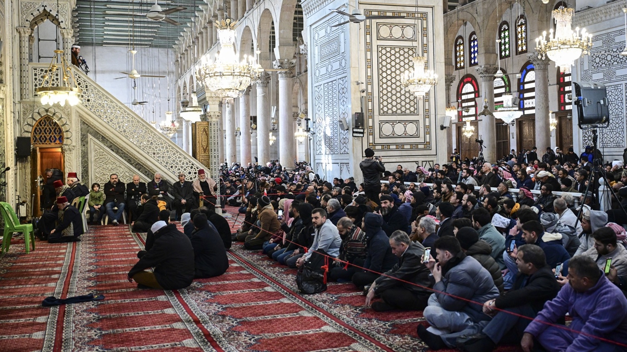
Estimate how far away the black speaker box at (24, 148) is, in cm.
964.8
